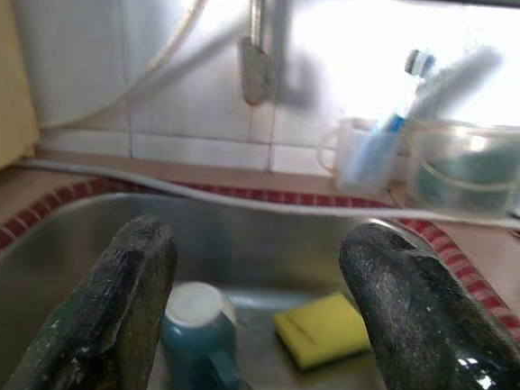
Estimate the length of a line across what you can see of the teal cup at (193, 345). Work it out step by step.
Real size ≈ 6.7 cm
Edges: (163, 348), (235, 343)
Size in the image = √((235 - 163)² + (348 - 343)²) = 72 px
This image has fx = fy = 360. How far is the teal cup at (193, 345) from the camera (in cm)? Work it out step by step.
Distance = focal length · real size / size in the image = 360 · 6.7 / 72 = 33.5 cm
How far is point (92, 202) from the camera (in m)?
0.42
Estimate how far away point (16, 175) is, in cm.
43.0
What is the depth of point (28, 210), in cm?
36.2
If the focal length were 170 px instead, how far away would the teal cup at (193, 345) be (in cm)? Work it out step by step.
Distance = focal length · real size / size in the image = 170 · 6.7 / 72 = 15.8 cm
